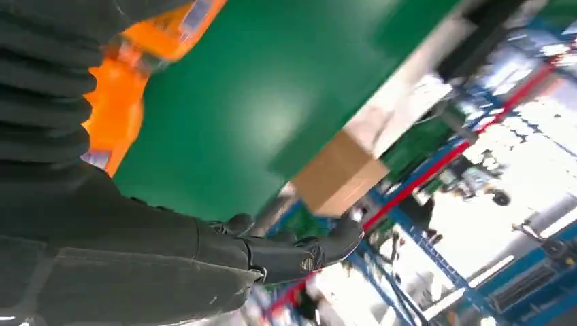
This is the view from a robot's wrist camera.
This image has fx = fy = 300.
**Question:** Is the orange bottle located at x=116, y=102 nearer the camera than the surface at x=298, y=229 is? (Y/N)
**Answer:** Y

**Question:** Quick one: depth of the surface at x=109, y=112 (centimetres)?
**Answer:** Somewhere near 26.7 centimetres.

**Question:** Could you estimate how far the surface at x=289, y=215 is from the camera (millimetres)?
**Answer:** 2751 millimetres, roughly.

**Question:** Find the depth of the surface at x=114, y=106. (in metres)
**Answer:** 0.267 metres, roughly.

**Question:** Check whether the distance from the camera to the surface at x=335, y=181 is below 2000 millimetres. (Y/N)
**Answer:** Y

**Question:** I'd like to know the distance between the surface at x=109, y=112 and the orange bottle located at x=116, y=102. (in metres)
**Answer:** 0.012 metres

